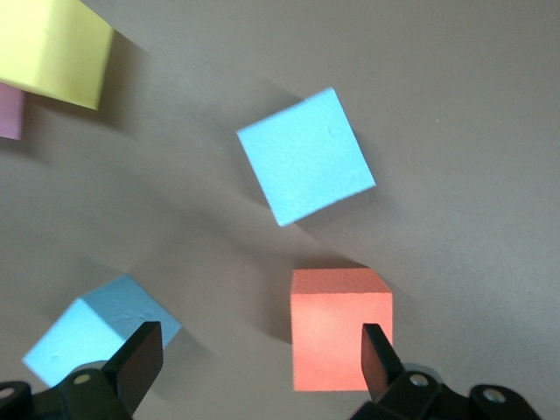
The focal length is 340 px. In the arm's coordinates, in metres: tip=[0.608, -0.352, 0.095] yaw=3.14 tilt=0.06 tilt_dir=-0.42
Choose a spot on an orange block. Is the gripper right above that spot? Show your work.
Orange block: at (339, 338)
Spot straight below the gripper: (276, 286)
Error right in the image ≈ 0.042 m
Error up in the image ≈ -0.016 m
Image right, in the arm's axes = (cos(yaw), sin(yaw)) = (cos(3.14), sin(3.14)) = (-1.000, 0.002)
Image up, in the arm's axes = (-sin(yaw), cos(yaw)) = (-0.002, -1.000)
Move = error right × image right + error up × image up = 0.042 × (-1.000, 0.002) + (-0.016) × (-0.002, -1.000) = (-0.042, 0.016) m
Target = tip + move = (0.608, -0.352) + (-0.042, 0.016) = (0.566, -0.336) m
Distance to move = √((-0.042)² + 0.016²) = 0.045 m
Lined up (within 0.02 m)? 0.045 ≥ 0.02, so no
